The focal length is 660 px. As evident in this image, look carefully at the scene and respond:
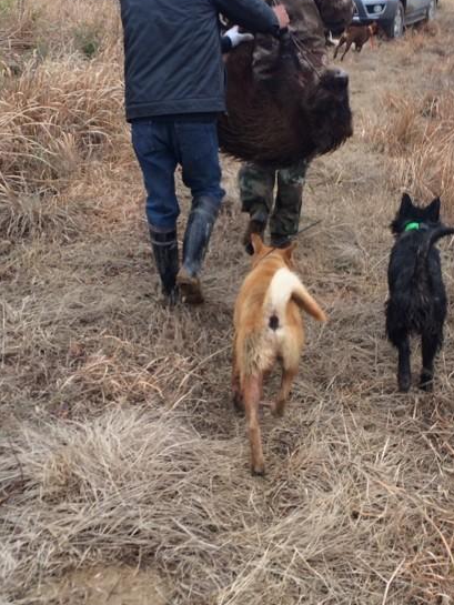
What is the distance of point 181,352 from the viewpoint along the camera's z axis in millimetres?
3378

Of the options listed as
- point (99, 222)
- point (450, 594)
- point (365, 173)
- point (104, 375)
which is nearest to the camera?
point (450, 594)

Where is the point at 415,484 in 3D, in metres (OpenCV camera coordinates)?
(0.75, 0.72, 2.62)

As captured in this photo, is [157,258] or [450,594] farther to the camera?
[157,258]

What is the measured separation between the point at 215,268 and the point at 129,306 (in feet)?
2.57

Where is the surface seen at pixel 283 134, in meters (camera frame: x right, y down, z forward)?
(0.31, -0.91, 3.56)

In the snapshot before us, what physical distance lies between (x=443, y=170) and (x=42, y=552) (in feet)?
13.7

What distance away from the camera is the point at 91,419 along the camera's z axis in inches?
114

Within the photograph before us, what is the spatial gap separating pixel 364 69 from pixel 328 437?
7610mm

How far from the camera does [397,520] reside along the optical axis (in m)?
2.40

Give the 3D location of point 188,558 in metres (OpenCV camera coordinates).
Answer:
(-0.13, 0.84, 2.21)

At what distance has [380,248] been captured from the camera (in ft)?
15.1

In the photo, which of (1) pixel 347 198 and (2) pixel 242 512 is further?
(1) pixel 347 198

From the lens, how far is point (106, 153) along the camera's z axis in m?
5.63

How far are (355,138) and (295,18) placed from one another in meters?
2.93

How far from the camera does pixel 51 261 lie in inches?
168

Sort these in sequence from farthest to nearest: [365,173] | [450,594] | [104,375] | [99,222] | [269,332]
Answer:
[365,173]
[99,222]
[104,375]
[269,332]
[450,594]

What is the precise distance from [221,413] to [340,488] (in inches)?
27.5

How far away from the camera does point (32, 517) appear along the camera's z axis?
2339 millimetres

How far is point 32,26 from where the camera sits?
7143 millimetres

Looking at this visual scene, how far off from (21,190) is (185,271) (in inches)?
80.6

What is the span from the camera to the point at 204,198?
3.48 m

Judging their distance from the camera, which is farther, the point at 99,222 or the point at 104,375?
the point at 99,222
